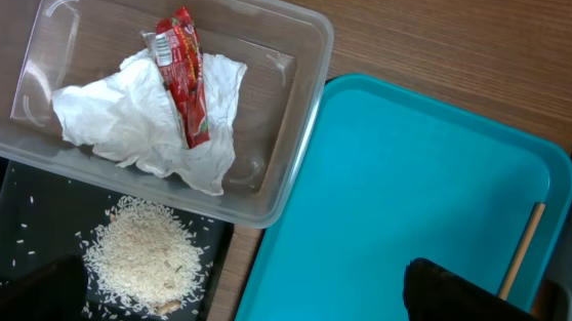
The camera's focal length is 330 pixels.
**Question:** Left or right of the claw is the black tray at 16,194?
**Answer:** Left

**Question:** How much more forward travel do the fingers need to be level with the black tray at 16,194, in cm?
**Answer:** 23.7 cm

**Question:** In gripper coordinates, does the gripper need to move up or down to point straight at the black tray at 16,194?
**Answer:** Down

